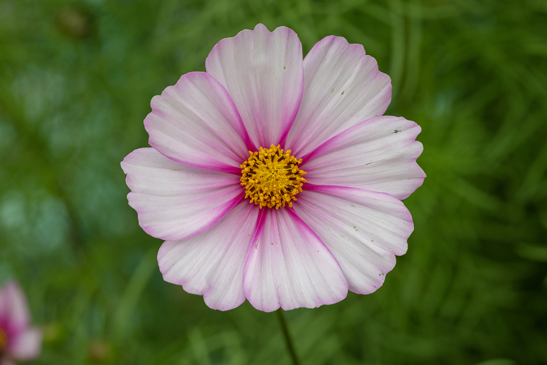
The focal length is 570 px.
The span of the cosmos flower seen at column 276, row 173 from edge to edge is 7 centimetres.
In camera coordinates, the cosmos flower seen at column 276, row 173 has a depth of 15 centimetres.
